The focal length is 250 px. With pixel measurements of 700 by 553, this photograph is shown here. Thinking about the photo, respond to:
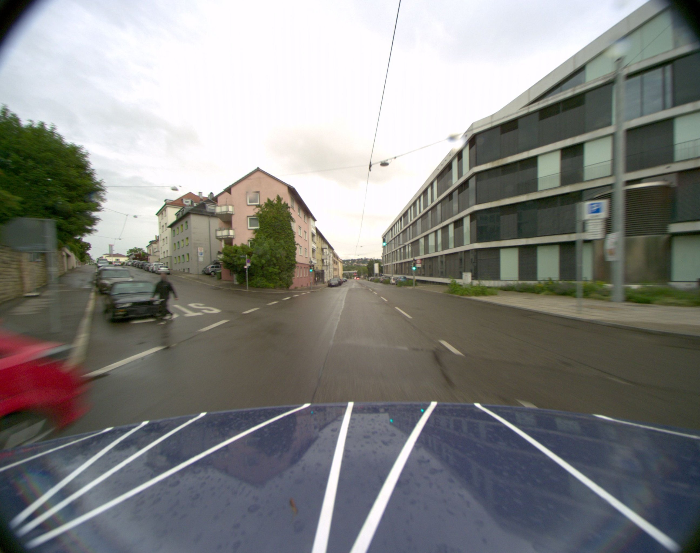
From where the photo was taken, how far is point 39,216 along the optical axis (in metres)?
19.1

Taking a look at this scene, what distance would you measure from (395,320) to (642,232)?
13.0 meters

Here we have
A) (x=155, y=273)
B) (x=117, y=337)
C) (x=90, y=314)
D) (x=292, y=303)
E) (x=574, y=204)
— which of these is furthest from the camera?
(x=155, y=273)

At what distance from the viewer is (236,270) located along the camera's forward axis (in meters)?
27.1

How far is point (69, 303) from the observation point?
41.3 feet

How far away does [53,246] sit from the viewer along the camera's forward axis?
6643 mm

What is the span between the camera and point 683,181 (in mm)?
14614

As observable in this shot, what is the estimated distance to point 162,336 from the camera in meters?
7.21

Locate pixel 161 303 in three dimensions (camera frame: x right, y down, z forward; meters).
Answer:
(-6.48, 0.84, 8.39)

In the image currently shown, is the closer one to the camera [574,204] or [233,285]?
[574,204]

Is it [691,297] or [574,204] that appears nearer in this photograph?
[691,297]

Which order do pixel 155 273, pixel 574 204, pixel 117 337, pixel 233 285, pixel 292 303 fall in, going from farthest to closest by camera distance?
pixel 155 273 → pixel 233 285 → pixel 574 204 → pixel 292 303 → pixel 117 337

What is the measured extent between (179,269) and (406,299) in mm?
49601

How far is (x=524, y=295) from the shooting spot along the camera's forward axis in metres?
15.6

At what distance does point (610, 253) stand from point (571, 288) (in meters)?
3.89

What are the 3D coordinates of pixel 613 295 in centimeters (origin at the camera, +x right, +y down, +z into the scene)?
(1120, 70, 1050)

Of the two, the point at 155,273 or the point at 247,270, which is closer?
the point at 247,270

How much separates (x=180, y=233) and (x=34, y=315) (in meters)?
43.3

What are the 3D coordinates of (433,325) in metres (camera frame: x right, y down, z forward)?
(2.57, 1.45, 7.72)

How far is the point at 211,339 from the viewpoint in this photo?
682 centimetres

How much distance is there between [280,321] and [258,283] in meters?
18.4

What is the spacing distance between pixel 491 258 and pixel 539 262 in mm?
3589

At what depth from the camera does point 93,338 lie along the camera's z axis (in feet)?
23.0
